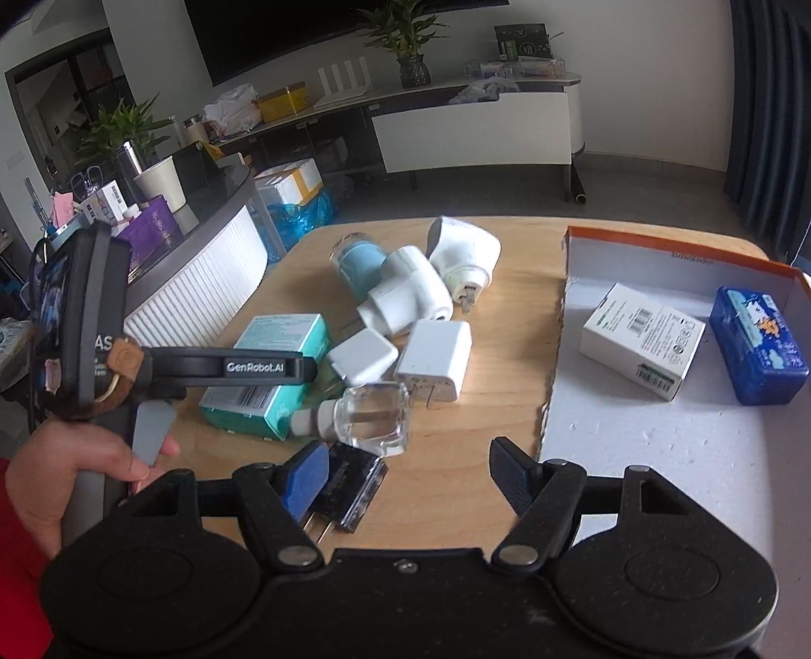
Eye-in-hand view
Horizontal position check: is the white charger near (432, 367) right or left of the small box near (649, 341) in the image? -> Left
Does the white charger measure less than 0.8 inches in width? -> No
